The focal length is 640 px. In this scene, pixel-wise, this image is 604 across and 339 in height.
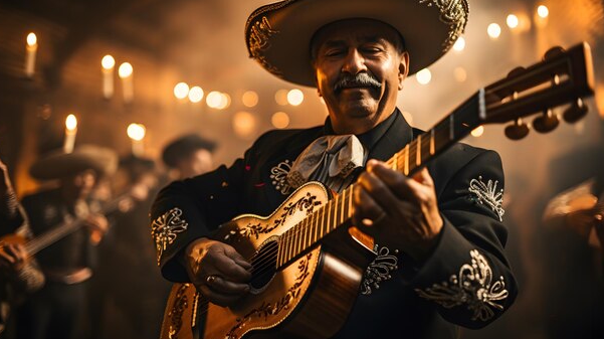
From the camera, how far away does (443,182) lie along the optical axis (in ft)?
4.90

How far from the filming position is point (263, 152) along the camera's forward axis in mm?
1967

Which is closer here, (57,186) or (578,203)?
(578,203)

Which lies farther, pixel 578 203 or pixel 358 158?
pixel 578 203

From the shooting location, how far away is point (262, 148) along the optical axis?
2.00m

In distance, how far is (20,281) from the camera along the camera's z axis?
11.1 ft

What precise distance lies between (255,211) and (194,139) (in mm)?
2586

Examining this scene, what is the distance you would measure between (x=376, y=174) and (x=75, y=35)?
3.52 meters

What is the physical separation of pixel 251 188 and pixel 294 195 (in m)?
0.37

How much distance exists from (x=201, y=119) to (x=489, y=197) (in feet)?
10.6

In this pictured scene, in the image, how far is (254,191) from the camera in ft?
6.07

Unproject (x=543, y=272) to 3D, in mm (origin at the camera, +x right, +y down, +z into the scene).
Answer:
(1135, 482, 2994)

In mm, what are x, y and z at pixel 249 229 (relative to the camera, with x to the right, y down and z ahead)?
(-135, 156, 1645)

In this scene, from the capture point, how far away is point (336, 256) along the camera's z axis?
1328 mm

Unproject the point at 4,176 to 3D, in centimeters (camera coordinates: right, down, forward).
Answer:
(-154, 4, 328)

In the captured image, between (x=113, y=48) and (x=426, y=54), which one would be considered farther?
(x=113, y=48)

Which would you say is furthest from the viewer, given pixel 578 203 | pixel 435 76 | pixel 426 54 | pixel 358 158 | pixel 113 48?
pixel 113 48

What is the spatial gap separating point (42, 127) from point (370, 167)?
10.6 ft

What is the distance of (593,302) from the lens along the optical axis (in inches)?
105

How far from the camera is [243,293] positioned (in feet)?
4.95

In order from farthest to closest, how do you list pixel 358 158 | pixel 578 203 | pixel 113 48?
pixel 113 48 → pixel 578 203 → pixel 358 158

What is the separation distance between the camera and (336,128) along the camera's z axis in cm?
183

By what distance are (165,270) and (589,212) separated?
189 cm
